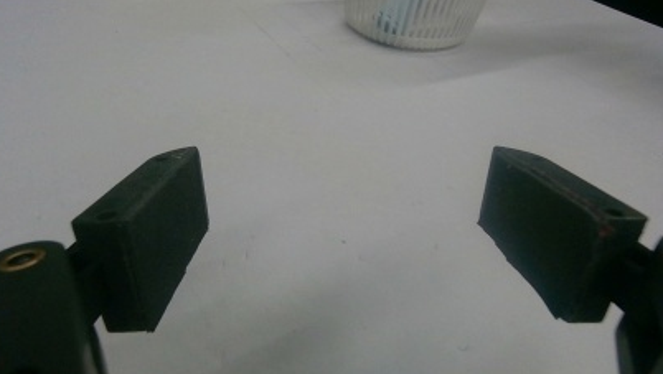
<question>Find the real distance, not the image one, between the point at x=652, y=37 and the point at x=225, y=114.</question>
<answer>556 millimetres</answer>
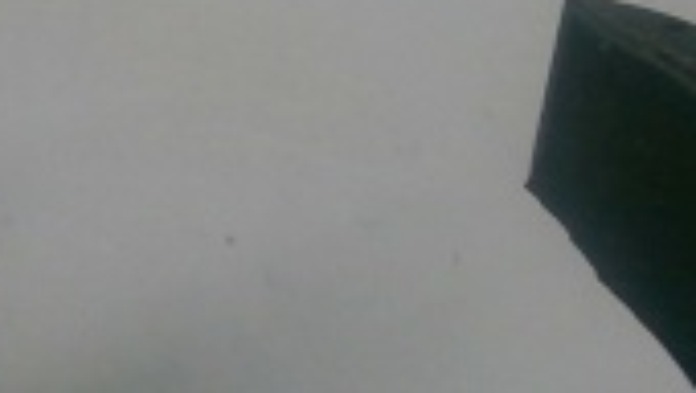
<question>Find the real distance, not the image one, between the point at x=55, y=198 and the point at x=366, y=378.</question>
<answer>62 millimetres</answer>
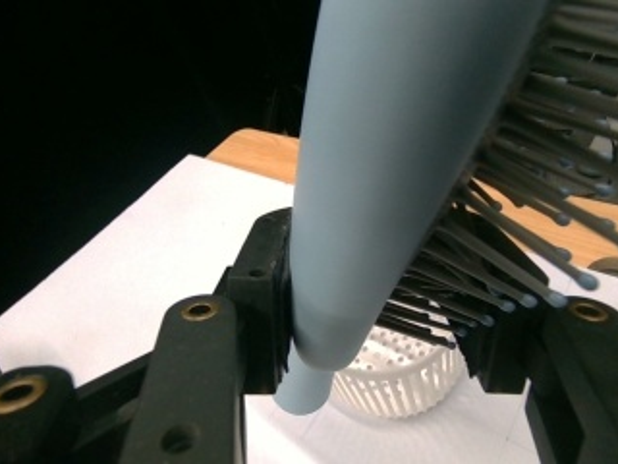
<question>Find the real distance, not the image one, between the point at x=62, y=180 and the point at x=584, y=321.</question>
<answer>1188 millimetres</answer>
